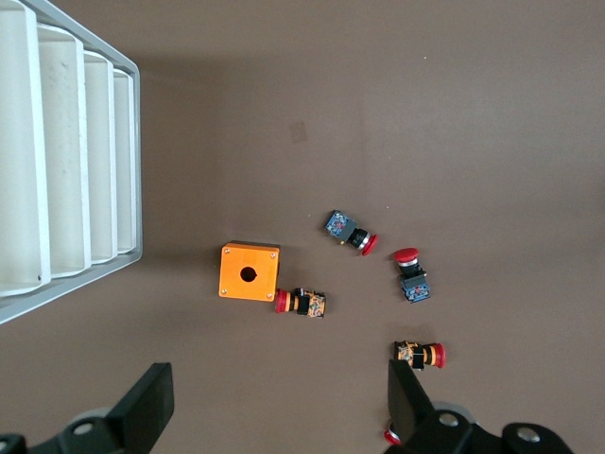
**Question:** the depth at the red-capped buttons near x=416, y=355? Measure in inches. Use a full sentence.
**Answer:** The red-capped buttons near x=416, y=355 appears at a camera distance of 22.3 in.

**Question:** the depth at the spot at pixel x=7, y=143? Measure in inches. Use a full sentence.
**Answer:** The spot at pixel x=7, y=143 appears at a camera distance of 12.9 in.

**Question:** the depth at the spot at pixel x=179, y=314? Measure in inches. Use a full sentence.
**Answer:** The spot at pixel x=179, y=314 appears at a camera distance of 22.7 in.

